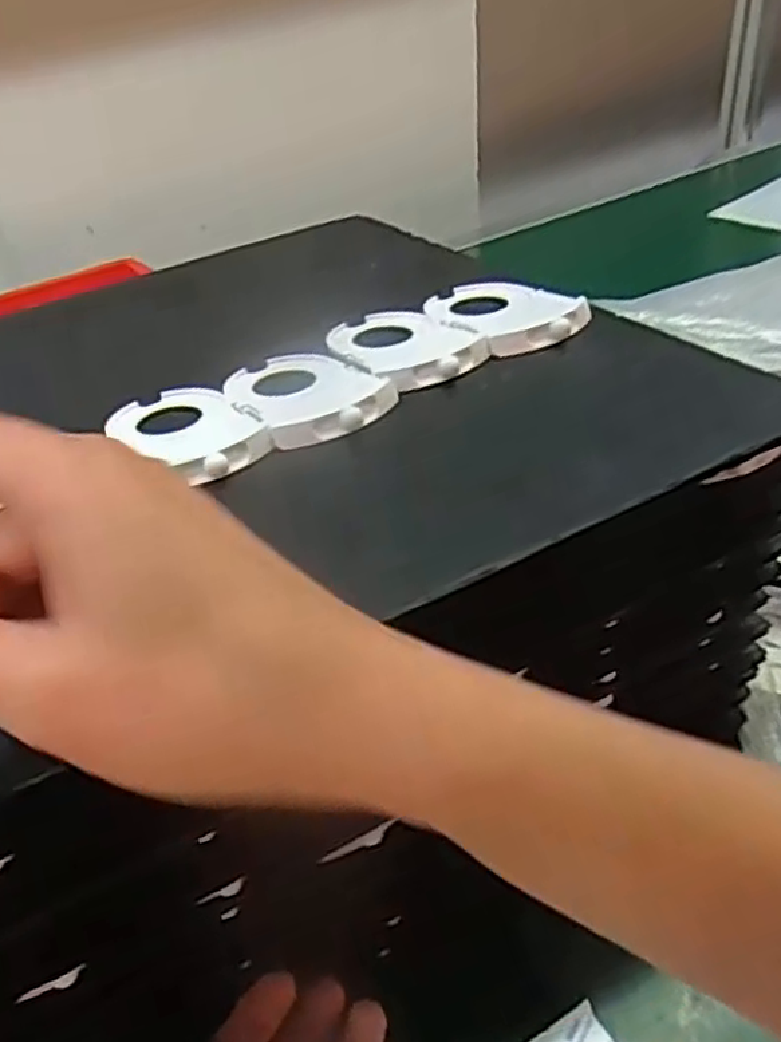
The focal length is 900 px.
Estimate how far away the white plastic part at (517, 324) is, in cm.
43.8
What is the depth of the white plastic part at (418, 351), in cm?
42.0
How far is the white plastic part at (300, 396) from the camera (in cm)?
39.2
